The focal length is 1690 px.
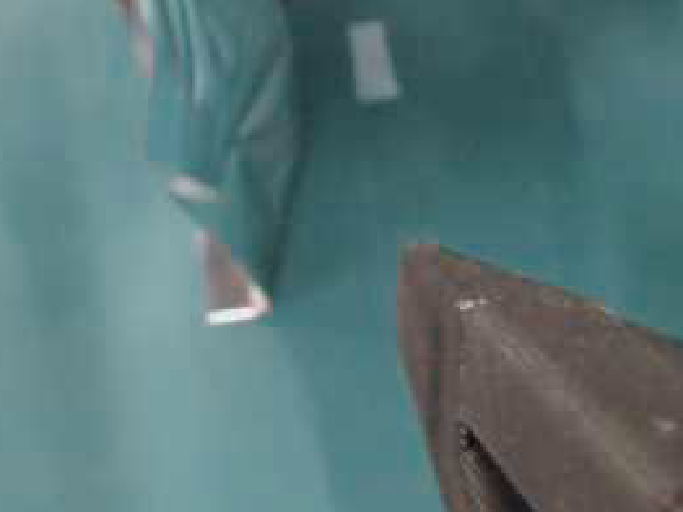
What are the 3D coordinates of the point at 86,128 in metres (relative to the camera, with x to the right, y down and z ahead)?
(-0.056, -0.028, 0.370)

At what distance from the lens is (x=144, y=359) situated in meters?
0.358

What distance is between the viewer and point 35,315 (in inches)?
14.10

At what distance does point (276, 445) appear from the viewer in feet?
1.164

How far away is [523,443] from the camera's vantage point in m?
0.117

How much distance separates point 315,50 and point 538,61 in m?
0.049

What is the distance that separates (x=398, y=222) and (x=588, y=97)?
5.1 cm

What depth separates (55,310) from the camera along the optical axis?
0.359m

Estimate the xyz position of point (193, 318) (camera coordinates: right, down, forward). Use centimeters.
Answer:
(-3.2, 1.3, 36.1)

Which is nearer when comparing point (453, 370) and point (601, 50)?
point (453, 370)

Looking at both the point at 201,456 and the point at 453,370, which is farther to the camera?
the point at 201,456

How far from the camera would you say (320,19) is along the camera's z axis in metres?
0.380

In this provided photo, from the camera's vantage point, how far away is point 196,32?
227 millimetres

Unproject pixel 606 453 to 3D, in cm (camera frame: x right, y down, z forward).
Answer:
(1.5, 1.1, 10.1)

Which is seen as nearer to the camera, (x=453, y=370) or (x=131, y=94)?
(x=453, y=370)

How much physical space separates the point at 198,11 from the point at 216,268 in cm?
13.9

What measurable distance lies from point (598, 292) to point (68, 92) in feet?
0.403

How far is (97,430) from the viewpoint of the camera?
35.3 cm

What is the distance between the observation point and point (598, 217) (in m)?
0.373

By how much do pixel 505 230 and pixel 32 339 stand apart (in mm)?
104
